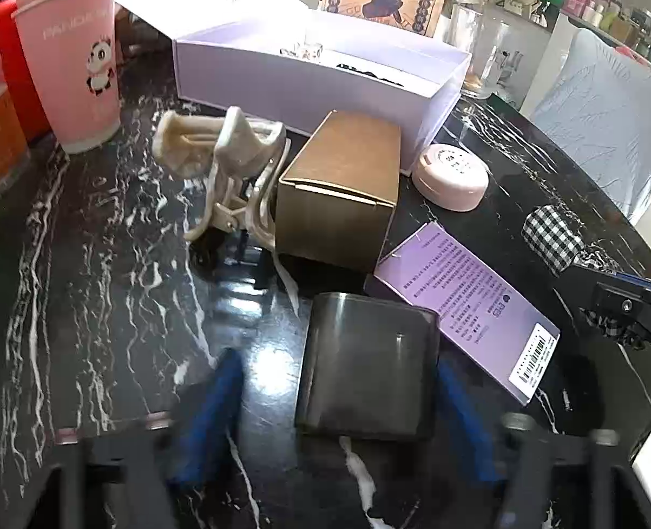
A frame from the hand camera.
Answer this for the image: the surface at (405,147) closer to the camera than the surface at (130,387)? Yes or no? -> no
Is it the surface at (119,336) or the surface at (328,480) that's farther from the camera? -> the surface at (119,336)
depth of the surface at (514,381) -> 0.114 metres
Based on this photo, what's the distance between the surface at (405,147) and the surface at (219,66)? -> 0.159 metres
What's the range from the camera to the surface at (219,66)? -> 0.220 metres
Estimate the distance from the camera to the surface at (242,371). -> 0.120 metres
